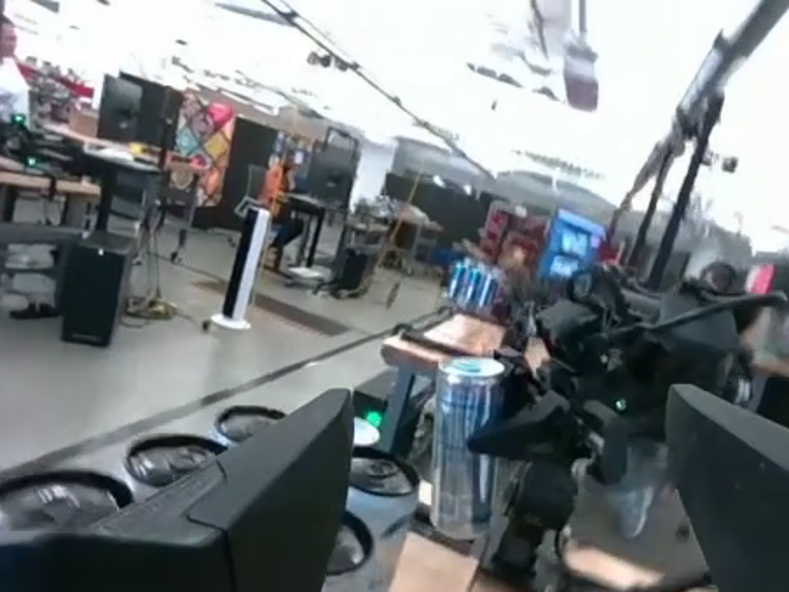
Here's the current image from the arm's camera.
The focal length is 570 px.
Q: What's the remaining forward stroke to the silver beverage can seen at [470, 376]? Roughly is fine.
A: 31 cm.
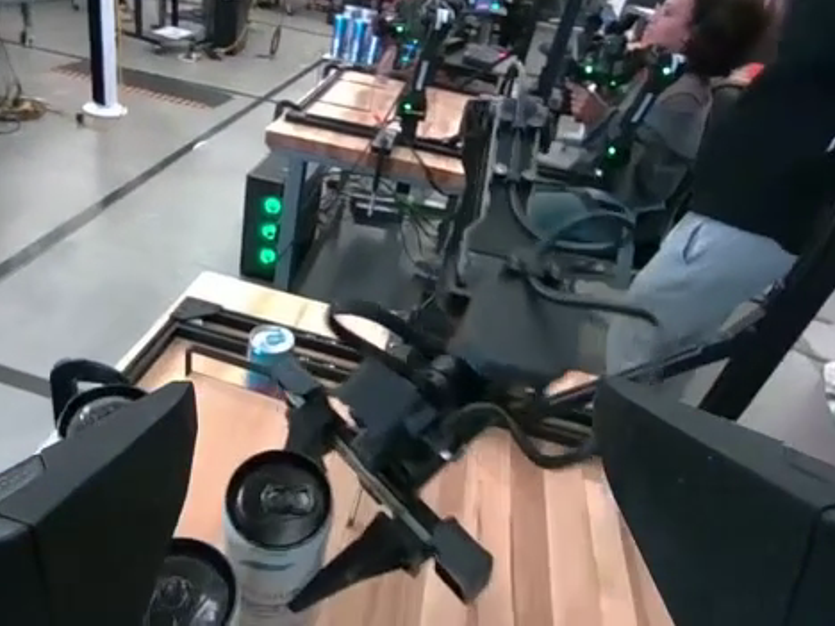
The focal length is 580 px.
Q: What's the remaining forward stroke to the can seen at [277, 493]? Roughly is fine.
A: 15 cm.
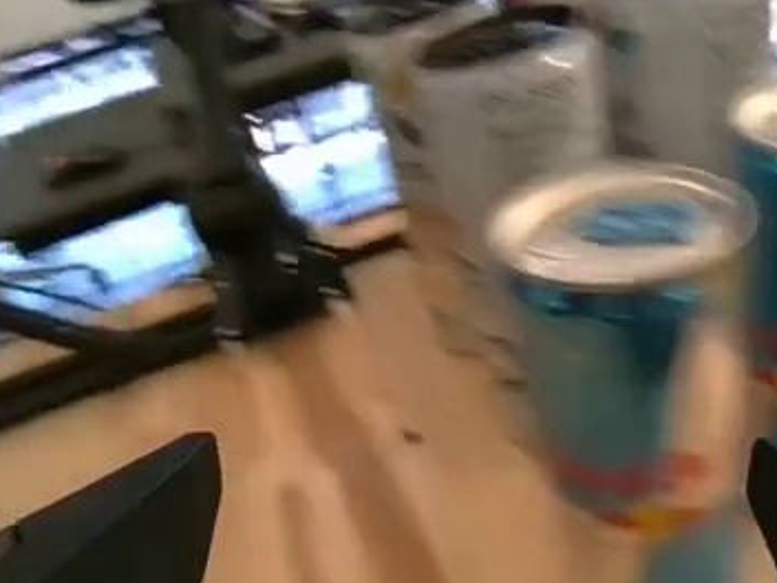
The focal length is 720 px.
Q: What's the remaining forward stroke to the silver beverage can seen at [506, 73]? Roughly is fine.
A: 12 cm.
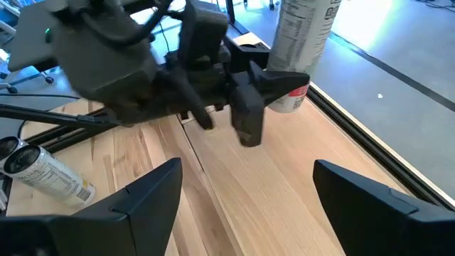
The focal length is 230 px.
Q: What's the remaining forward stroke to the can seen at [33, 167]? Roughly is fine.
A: 22 cm.
